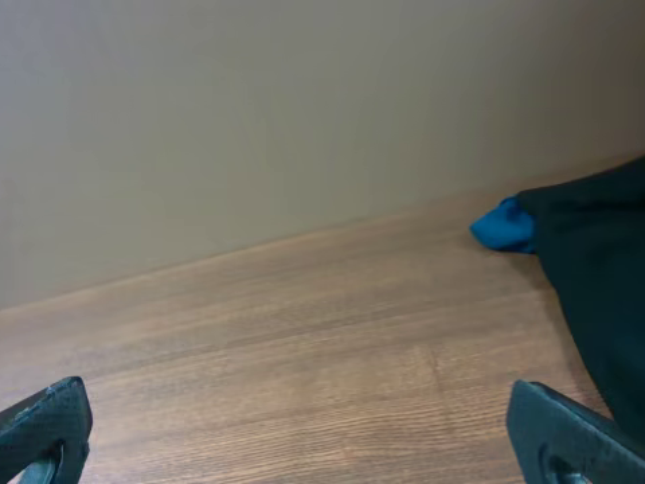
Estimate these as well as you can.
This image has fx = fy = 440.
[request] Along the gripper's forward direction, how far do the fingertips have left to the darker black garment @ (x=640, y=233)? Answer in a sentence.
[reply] It's 10.8in.
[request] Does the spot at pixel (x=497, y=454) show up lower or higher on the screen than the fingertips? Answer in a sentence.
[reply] In the photo, the spot at pixel (x=497, y=454) appears lower than the fingertips.
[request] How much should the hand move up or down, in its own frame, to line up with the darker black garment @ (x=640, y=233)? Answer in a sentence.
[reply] You'd move 3.1in down.
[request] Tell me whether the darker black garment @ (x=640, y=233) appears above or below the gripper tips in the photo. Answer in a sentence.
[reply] The darker black garment @ (x=640, y=233) appears above the gripper tips in the photo.
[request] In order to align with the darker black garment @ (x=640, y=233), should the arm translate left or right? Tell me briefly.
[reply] Hmm, right.
